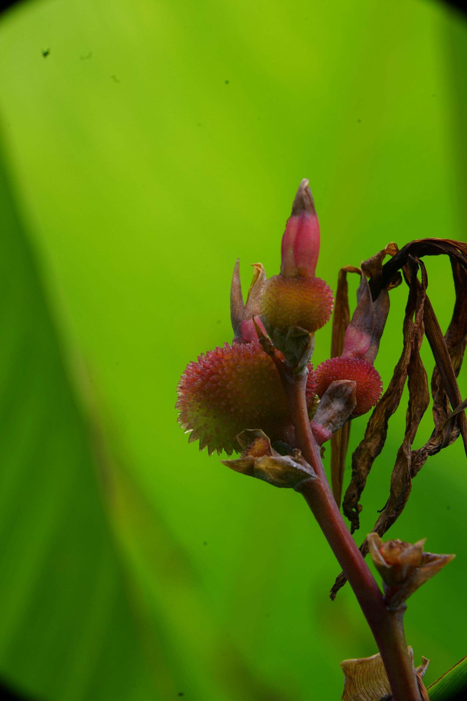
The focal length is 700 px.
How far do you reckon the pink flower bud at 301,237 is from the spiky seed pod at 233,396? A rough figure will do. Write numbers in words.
three centimetres

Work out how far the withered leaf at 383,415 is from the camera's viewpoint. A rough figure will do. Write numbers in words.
fourteen centimetres

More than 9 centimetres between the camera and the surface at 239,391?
yes

